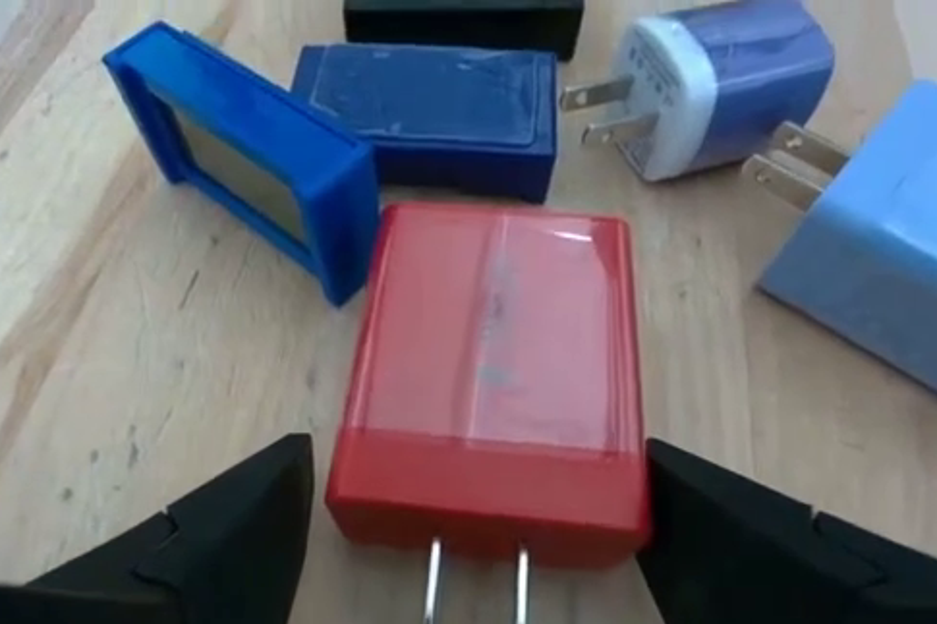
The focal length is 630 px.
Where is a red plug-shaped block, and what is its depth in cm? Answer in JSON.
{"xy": [487, 462], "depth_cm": 8.9}
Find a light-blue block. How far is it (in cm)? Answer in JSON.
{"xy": [895, 263], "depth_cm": 10.4}
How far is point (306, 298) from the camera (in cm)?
13.4
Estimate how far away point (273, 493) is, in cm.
8.3
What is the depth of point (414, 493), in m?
0.087
